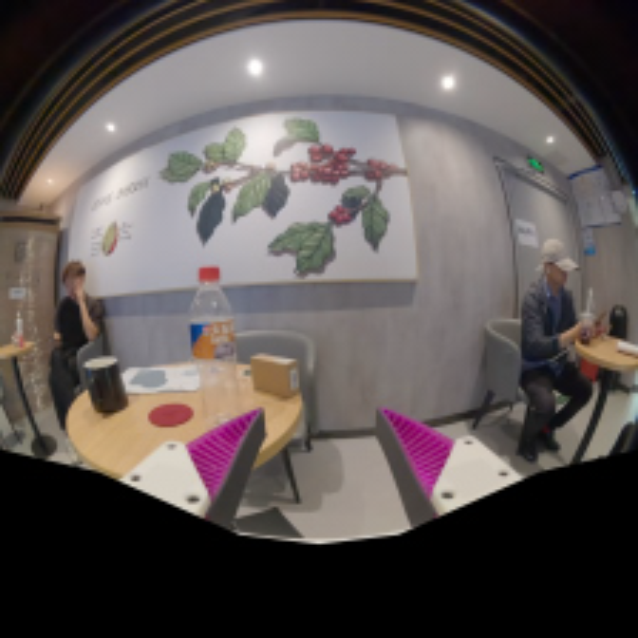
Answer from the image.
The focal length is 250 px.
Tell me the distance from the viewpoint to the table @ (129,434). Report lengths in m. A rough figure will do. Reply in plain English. The depth of the table @ (129,434) is 0.3 m.
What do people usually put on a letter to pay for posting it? A postage stamp
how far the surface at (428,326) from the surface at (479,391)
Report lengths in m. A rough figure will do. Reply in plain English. The surface at (428,326) and the surface at (479,391) sit about 0.8 m from each other.
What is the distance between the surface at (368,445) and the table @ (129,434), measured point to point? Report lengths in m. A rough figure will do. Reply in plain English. Straight-line distance, the surface at (368,445) to the table @ (129,434): 1.5 m.
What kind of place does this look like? A café seating area
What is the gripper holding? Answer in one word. Nothing
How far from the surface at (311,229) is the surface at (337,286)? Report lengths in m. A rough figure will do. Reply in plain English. As the crow flies, the surface at (337,286) to the surface at (311,229) is 0.4 m.
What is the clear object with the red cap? It is a plastic drink bottle.
